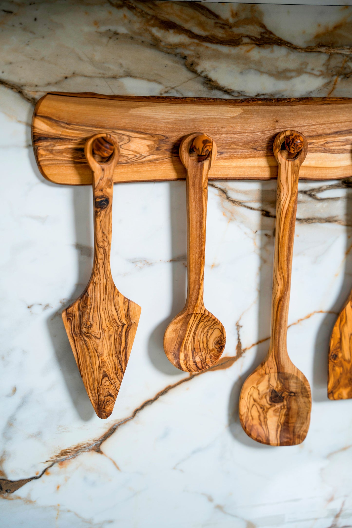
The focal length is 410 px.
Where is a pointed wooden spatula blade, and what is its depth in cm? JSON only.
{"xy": [102, 298], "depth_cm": 36.4}
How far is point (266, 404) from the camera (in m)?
0.420
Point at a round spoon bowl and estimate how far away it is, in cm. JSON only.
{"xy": [275, 405], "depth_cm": 42.1}
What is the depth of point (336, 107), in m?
0.385
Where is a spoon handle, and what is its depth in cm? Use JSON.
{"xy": [284, 236], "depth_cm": 38.8}
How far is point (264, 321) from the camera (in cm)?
42.4
